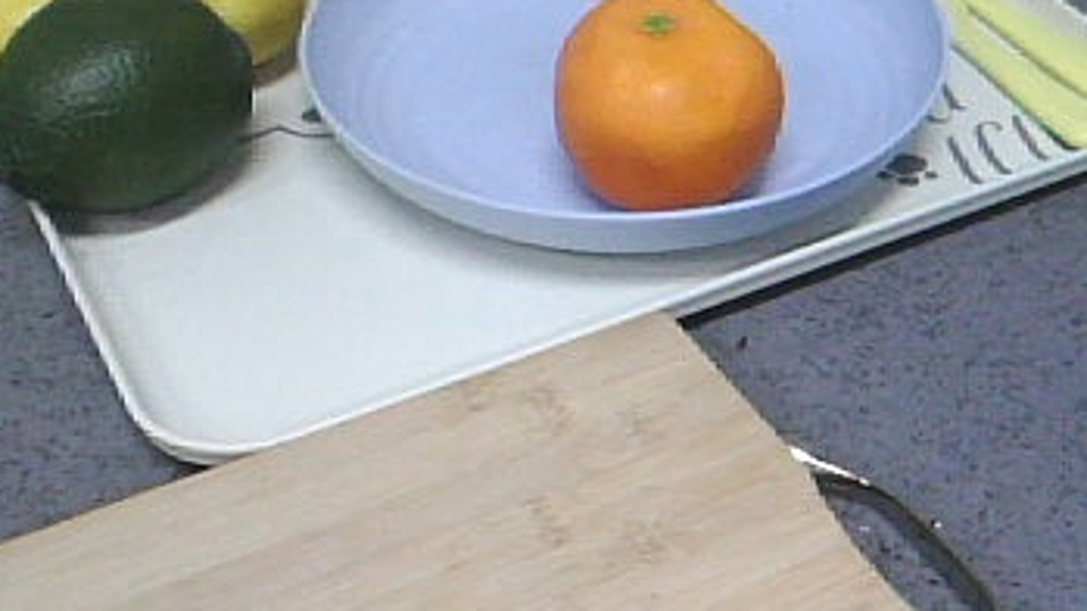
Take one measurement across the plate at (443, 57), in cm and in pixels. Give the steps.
Physical size ≈ 21.9 cm
Opposite edges: (306, 68), (945, 68)
Apparent size = 945 − 306 = 639 px
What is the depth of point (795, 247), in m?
0.502
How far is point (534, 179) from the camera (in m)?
0.528
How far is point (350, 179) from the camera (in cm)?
52.8
